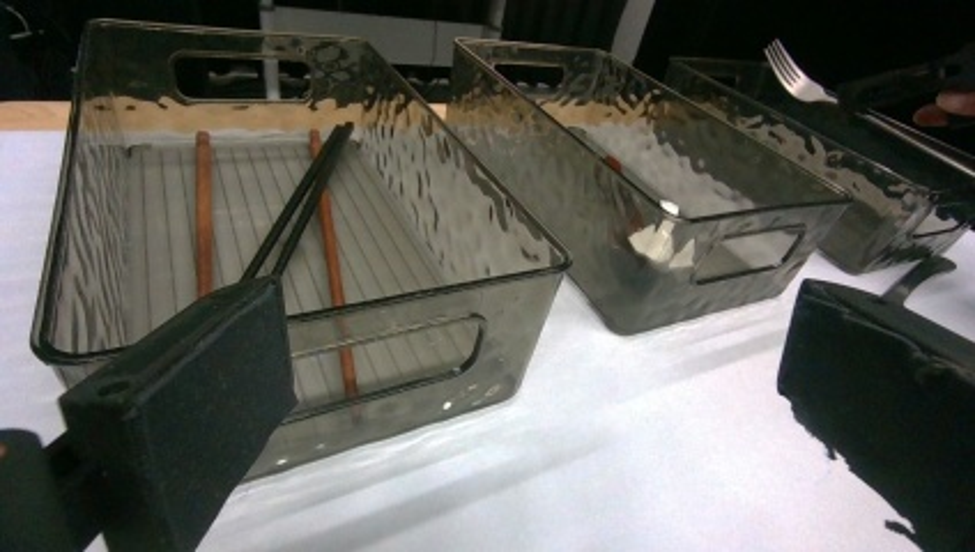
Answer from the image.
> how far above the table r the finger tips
~10.5 centimetres
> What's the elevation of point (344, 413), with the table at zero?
~2.7 centimetres
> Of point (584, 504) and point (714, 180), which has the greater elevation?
point (714, 180)
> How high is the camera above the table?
~17.6 centimetres
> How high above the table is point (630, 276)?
~3.6 centimetres
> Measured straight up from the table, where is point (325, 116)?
~2.2 centimetres
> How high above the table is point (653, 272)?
~4.4 centimetres
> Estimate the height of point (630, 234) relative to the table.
~5.5 centimetres
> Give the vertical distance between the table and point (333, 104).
~3.1 centimetres
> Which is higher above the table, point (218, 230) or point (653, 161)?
point (653, 161)
